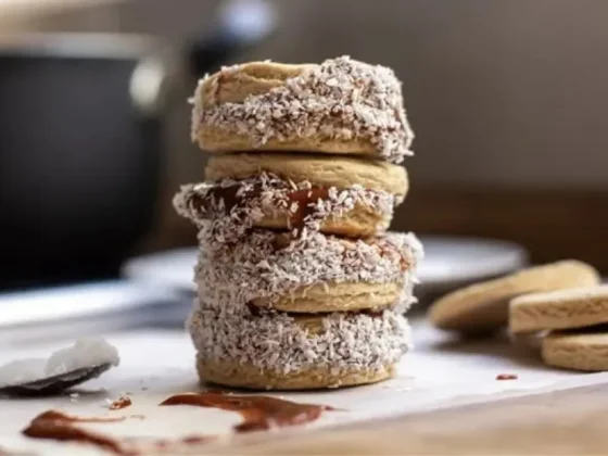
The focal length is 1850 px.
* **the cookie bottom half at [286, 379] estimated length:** 5 centimeters
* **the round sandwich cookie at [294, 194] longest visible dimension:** 6 centimeters
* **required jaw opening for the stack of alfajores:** 6 centimeters
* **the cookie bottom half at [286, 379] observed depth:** 49 centimeters
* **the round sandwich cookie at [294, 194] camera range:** 48 centimeters
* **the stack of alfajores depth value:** 48 centimeters
